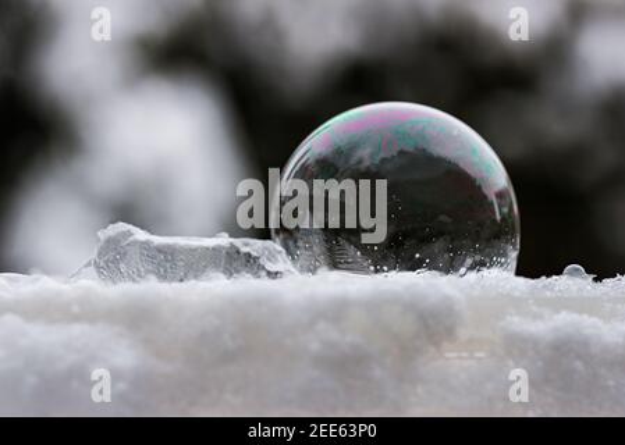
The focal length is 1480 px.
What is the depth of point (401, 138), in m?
0.440
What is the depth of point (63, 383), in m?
0.332
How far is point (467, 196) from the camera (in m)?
0.439
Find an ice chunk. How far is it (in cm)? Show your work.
Position in the image: (180, 256)
Edges: (96, 256), (288, 262)
Size in the image = √((288 - 96)² + (262 - 256)²) = 192 px
True size ≈ 5.1 cm
Distance from the camera = focal length · true size / size in the image = 1480 · 5.1 / 192 = 39.3 cm
